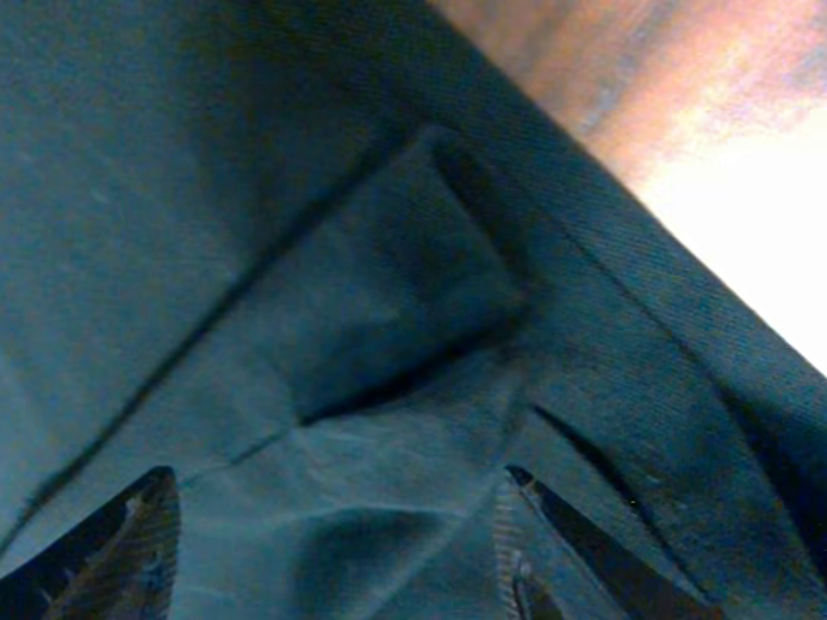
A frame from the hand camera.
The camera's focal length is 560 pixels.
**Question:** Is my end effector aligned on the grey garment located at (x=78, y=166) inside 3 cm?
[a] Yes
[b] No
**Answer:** b

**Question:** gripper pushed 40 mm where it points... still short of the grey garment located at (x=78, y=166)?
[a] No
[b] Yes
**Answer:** b

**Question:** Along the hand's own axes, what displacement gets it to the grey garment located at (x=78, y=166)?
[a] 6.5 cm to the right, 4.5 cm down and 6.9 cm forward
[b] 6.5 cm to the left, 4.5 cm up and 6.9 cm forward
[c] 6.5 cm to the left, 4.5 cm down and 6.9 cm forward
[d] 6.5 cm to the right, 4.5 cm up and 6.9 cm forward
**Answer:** b

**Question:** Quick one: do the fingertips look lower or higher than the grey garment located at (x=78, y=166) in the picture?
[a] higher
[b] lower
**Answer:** b

